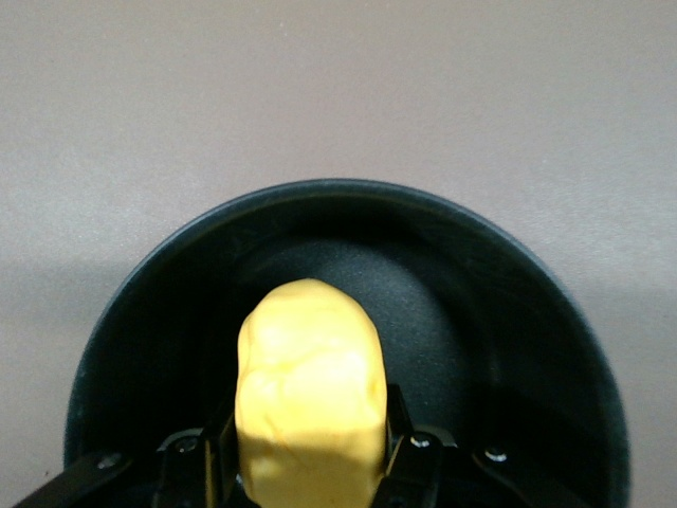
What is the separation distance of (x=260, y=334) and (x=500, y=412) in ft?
0.416

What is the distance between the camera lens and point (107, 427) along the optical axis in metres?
0.137

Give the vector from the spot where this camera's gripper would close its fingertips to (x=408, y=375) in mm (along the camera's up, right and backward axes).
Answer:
(2, 44, -33)

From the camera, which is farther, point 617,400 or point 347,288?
point 347,288

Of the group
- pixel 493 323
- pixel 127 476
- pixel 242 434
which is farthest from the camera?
pixel 493 323

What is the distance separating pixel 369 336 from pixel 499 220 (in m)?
0.107

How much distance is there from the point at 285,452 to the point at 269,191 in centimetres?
8.0

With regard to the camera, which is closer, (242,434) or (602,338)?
(242,434)

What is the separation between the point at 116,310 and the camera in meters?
0.126

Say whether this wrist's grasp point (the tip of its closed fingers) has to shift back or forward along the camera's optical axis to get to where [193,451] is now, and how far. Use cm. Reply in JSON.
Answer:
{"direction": "back", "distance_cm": 5.2}

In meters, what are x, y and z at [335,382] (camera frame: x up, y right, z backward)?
(-0.039, -0.002, -0.126)

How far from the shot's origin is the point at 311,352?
0.420ft

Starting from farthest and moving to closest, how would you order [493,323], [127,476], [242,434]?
[493,323], [242,434], [127,476]

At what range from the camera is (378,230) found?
189mm

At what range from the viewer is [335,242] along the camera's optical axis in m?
0.198

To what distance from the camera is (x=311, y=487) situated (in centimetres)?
12.6

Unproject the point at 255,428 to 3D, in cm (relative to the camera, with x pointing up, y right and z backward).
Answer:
(-5.3, -2.6, -12.5)

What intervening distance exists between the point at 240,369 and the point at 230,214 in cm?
5.0

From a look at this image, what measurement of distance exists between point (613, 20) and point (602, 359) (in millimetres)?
184

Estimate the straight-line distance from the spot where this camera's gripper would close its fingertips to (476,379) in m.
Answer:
0.083

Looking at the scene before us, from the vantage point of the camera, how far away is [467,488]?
10.3cm

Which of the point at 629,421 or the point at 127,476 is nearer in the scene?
the point at 127,476

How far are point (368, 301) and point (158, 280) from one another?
9.9cm

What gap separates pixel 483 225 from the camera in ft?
0.392

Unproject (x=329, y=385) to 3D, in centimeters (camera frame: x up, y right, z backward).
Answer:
(-4.0, -0.4, -12.6)

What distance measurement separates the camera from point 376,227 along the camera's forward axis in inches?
7.23

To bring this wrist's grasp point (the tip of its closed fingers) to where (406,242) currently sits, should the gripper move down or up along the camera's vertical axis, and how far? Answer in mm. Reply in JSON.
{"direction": "up", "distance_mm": 66}
